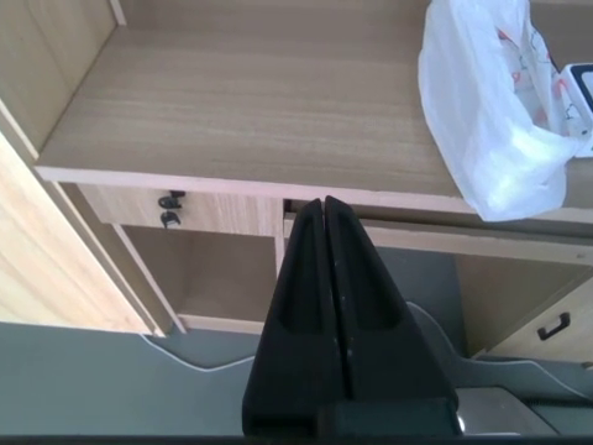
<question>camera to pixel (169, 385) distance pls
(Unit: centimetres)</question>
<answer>108.2</answer>
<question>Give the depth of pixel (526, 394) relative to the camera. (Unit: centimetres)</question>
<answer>110.3</answer>
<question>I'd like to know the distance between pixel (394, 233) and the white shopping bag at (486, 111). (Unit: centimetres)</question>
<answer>22.8</answer>
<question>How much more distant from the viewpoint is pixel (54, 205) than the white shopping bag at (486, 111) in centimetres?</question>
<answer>15.5</answer>
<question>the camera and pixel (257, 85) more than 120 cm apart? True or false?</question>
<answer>false</answer>
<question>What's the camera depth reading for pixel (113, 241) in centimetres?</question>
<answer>73.8</answer>
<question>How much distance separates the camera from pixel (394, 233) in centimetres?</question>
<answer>61.6</answer>
